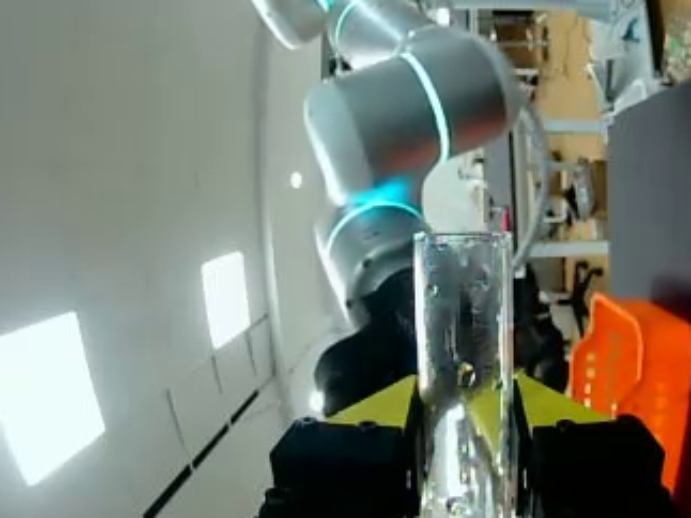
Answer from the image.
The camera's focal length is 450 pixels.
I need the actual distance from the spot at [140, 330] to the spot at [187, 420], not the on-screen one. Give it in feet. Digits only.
2.3
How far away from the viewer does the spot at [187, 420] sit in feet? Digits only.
8.6
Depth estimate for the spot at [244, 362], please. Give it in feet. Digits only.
11.5
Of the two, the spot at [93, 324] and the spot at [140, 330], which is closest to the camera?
spot at [93, 324]
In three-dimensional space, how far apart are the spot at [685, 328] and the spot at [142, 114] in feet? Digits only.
8.5
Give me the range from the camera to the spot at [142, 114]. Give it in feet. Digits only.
7.5
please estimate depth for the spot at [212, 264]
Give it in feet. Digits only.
10.2
